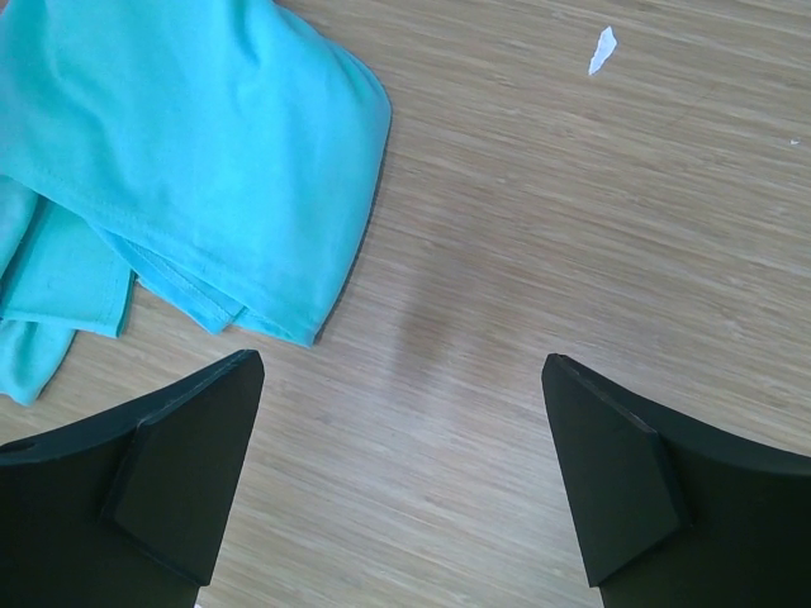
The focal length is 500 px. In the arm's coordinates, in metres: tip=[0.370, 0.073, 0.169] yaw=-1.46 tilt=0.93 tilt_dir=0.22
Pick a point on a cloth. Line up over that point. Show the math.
Cloth: pixel (200, 138)
Spot straight below the gripper: (440, 345)
Gap right in the picture ≈ -0.140 m
Gap up in the picture ≈ 0.122 m
Picture right, in the arm's axes = (cos(yaw), sin(yaw)) = (cos(-1.46), sin(-1.46)) = (0.111, -0.994)
Picture up, in the arm's axes = (-sin(yaw), cos(yaw)) = (0.994, 0.111)
Move = gap right * picture right + gap up * picture up = -0.140 * (0.111, -0.994) + 0.122 * (0.994, 0.111) = (0.106, 0.153) m
Goal = tip + move = (0.370, 0.073) + (0.106, 0.153) = (0.476, 0.226) m
Length of the move = sqrt(0.106^2 + 0.153^2) = 0.186 m
Lined up before the move (within 0.02 m)? 0.186 >= 0.02, so no
